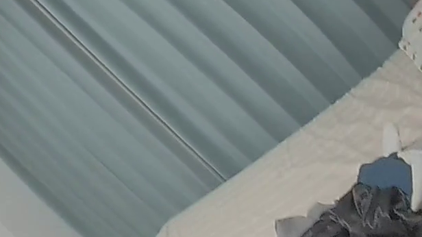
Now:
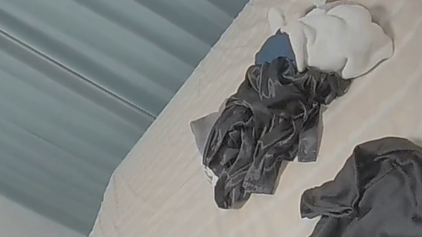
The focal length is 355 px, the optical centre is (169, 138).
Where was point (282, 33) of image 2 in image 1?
[400, 160]
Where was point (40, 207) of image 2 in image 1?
[83, 230]
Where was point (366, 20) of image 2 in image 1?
out of view
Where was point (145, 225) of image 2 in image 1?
out of view
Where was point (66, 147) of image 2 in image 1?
[127, 182]
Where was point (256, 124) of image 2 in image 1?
out of view
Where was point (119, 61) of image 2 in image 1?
[201, 115]
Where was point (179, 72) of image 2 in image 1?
[261, 142]
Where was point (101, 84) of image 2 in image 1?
[177, 132]
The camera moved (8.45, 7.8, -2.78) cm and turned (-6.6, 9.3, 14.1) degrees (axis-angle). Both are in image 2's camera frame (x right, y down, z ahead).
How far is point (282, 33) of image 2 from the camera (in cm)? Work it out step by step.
In image 1: (400, 160)
Lens distortion: too large to triangulate
Depth ≈ 62.8 cm
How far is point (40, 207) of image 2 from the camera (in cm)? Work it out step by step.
In image 1: (83, 230)
Lens distortion: too large to triangulate
Depth ≈ 309.2 cm
